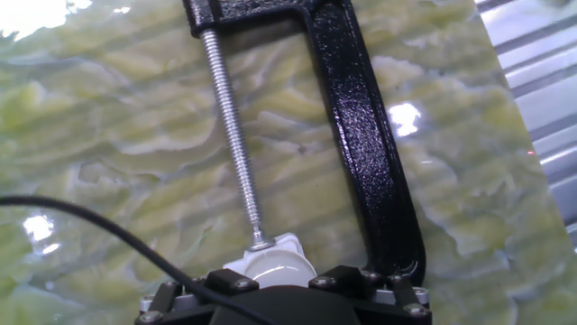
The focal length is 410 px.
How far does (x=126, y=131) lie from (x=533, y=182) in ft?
1.112

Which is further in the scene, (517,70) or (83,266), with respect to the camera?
(517,70)

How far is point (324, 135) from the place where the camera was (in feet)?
1.109

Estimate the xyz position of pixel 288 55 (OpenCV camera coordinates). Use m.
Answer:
(-0.003, -0.086, 0.340)

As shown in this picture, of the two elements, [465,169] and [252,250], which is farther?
[465,169]

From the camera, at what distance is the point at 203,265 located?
1.075ft

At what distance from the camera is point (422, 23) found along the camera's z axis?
34.8 cm

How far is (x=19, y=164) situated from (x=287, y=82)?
0.737 feet

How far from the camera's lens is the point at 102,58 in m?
0.334

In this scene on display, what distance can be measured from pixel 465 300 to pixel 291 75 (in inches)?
9.17

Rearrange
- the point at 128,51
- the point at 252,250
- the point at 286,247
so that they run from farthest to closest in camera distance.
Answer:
1. the point at 128,51
2. the point at 252,250
3. the point at 286,247

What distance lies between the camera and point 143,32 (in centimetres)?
33.7

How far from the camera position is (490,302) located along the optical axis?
13.18 inches

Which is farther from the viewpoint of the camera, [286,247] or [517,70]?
[517,70]

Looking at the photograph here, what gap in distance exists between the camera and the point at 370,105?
1.074 feet

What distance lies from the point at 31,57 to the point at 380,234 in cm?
31.5

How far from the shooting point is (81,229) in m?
0.326

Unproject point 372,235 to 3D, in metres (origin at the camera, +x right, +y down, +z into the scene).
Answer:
(0.064, 0.060, 0.320)

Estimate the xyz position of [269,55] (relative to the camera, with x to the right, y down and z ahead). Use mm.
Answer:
(-19, -86, 340)

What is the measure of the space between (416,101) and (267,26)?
5.49 inches

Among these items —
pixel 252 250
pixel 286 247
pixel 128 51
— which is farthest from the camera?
pixel 128 51

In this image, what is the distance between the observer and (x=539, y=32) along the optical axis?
1.161 feet

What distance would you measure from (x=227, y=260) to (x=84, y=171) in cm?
13.5
